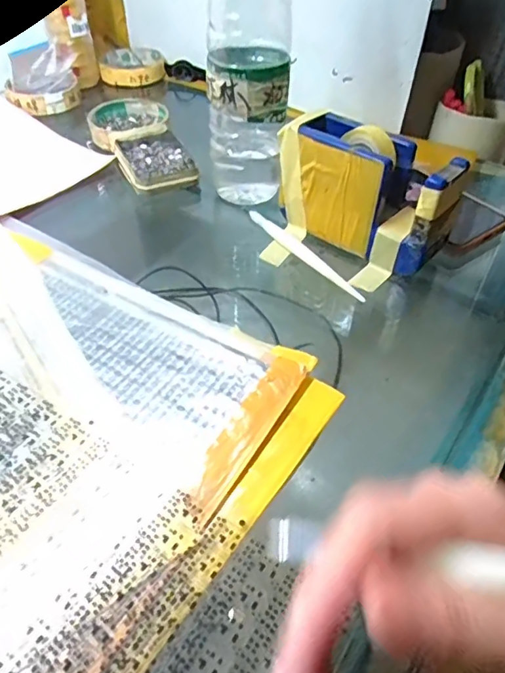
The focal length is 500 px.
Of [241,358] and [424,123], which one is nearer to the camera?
[241,358]

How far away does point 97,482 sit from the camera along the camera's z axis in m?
0.25

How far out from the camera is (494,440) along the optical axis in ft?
0.94

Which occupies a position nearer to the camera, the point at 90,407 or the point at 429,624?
the point at 429,624

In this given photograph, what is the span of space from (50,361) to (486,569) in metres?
0.26

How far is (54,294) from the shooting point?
1.156 ft

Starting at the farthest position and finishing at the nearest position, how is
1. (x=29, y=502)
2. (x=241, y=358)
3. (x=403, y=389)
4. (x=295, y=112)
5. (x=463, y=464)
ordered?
(x=295, y=112) → (x=403, y=389) → (x=241, y=358) → (x=463, y=464) → (x=29, y=502)

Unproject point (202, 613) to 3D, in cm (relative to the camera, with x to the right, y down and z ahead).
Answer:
(-2.1, 11.8, 21.4)

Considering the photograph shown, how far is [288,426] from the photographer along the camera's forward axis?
28.0 cm

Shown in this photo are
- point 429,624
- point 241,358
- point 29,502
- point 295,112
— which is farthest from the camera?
point 295,112

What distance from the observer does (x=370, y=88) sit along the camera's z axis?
0.54m

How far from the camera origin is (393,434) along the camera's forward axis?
20.58 inches

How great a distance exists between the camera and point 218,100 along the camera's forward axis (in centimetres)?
39.2

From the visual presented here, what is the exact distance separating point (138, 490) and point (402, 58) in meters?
0.48

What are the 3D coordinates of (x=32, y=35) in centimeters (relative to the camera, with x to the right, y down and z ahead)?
(-26.6, -36.3, 60.6)

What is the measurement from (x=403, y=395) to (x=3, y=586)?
16.18 inches

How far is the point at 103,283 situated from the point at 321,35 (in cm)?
38.1

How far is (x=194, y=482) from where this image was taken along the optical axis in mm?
253

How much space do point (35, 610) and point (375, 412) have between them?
392 millimetres

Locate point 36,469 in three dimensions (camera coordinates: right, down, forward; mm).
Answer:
(-110, 68, 255)

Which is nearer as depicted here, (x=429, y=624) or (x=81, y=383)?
(x=429, y=624)

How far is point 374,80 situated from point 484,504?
0.50 metres

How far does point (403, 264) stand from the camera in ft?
1.23
